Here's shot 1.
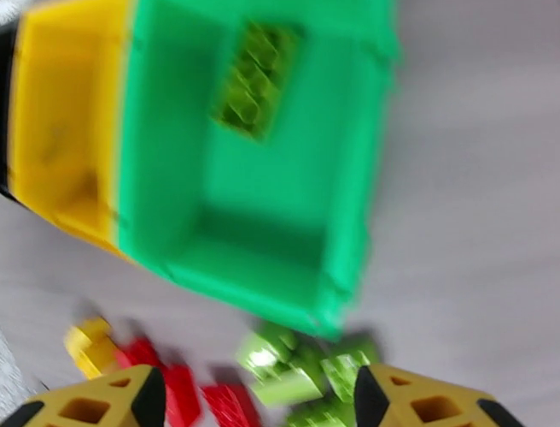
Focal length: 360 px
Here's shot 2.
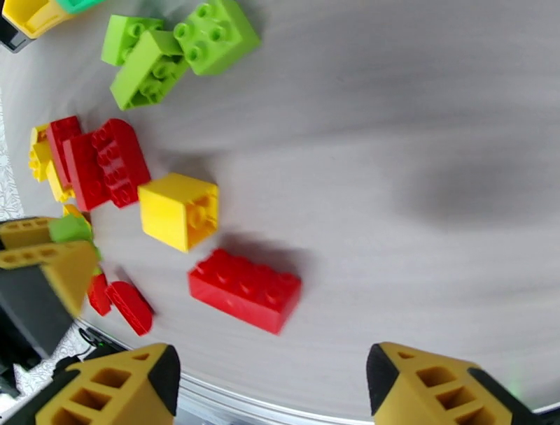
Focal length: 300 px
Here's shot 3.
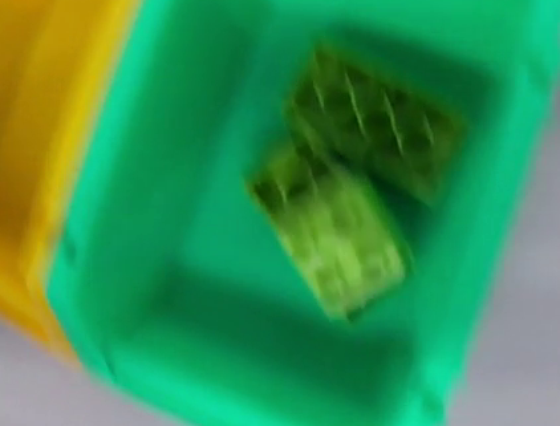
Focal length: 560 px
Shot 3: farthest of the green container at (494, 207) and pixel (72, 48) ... pixel (72, 48)
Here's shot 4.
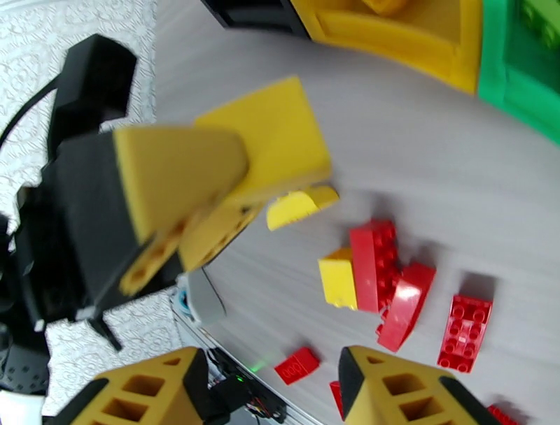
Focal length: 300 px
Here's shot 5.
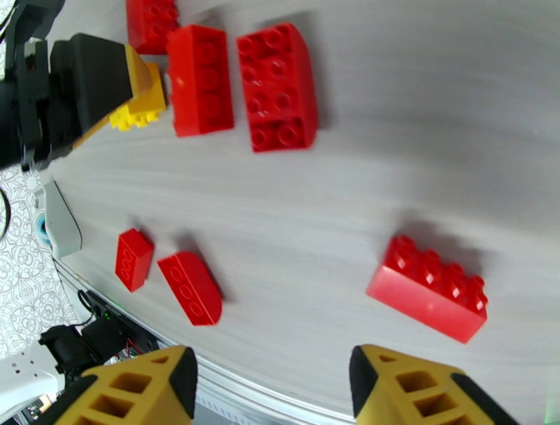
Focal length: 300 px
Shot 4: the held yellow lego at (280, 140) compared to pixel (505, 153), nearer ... held yellow lego at (280, 140)
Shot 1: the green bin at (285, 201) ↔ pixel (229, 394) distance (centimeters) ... 16.2
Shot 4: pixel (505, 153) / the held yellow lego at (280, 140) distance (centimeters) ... 14.6
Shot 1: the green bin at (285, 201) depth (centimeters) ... 21.7
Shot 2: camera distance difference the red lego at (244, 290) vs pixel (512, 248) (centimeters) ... 5.1
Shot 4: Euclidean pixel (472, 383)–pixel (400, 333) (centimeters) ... 9.6
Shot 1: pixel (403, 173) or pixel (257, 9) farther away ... pixel (403, 173)
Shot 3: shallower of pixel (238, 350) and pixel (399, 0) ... pixel (399, 0)
